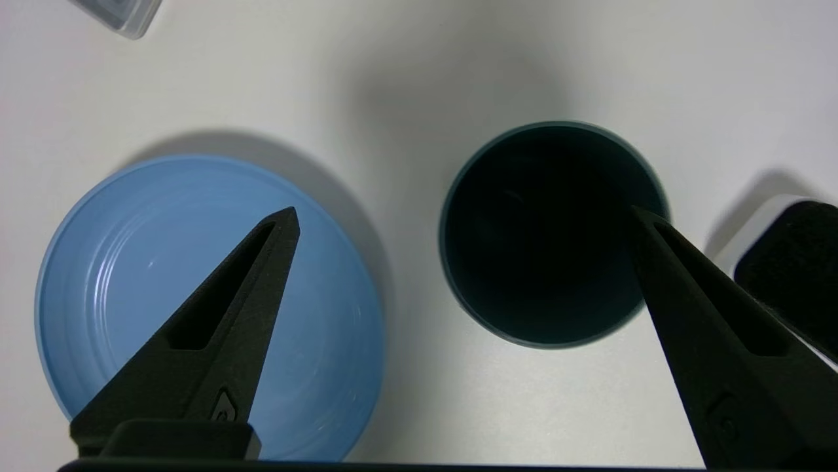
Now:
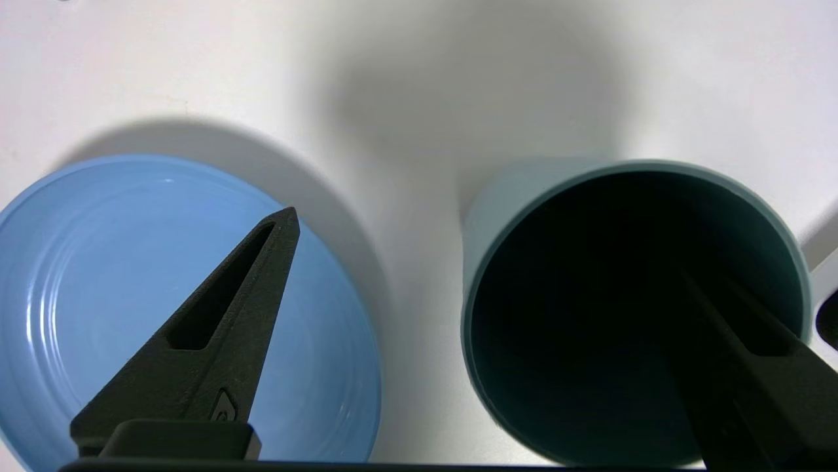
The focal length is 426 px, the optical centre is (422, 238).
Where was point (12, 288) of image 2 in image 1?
[74, 268]
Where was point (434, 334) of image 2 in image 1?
[427, 303]
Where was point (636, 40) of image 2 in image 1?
[581, 60]
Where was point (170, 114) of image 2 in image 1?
[210, 124]
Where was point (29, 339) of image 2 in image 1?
[83, 314]
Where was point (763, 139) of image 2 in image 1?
[686, 135]
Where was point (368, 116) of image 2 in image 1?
[371, 122]
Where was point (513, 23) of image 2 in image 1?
[485, 49]
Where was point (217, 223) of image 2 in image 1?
[247, 211]
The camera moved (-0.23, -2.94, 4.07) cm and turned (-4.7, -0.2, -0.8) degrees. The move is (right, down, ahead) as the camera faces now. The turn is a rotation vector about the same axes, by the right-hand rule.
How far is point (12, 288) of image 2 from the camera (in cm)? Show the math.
In image 1: (74, 268)
Lens distortion: small
Without the rotation = (74, 268) rotated by (4.7, 0.2, 0.8) degrees = (77, 228)
Shift in x = 77 - 12 = 65 px
Pixels from centre = 77 - 422 = -345 px
Depth = (focal length * move right - pixels from centre * move ahead) / shift = (426 * (-0.23) - (-345) * 4.07) / 65 = (-97.98 - (-1404.15)) / 65 = 1306.17 / 65 = 20.1 cm
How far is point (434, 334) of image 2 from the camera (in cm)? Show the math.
In image 1: (427, 303)
Lens distortion: small
Without the rotation = (427, 303) rotated by (4.7, 0.2, 0.8) degrees = (428, 268)
Shift in y = 268 - 334 = -66 px
Pixels from centre = 268 - 238 = 30 px
Depth = (focal length * move down - pixels from centre * move ahead) / shift = (426 * (-2.94) - 30 * 4.07) / (-66) = (-1252.44 - 122.1) / (-66) = -1374.54 / (-66) = 20.8 cm
